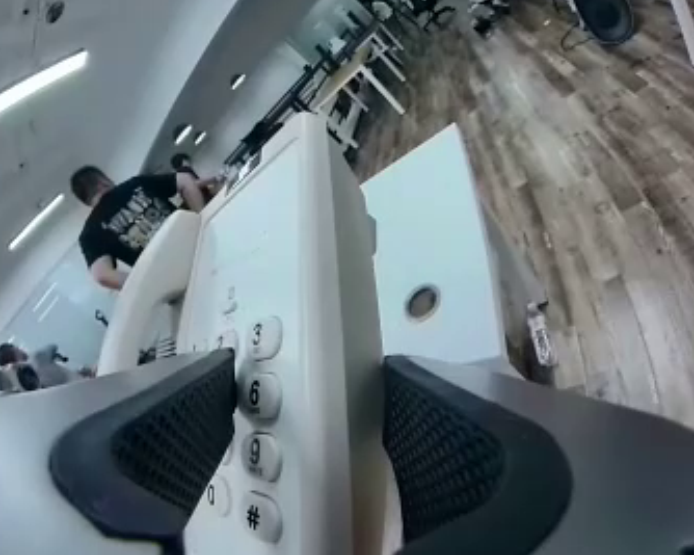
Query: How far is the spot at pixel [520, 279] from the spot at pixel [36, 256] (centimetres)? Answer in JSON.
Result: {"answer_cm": 608.6}
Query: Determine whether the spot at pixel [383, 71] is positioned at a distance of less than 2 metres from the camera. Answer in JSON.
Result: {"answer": false}
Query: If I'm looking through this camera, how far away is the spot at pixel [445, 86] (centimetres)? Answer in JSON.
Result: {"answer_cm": 253.7}
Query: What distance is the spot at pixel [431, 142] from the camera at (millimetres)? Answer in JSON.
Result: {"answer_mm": 713}
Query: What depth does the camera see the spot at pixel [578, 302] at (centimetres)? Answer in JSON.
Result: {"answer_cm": 99.6}
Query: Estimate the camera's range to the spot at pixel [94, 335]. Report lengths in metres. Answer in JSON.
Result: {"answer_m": 4.100}
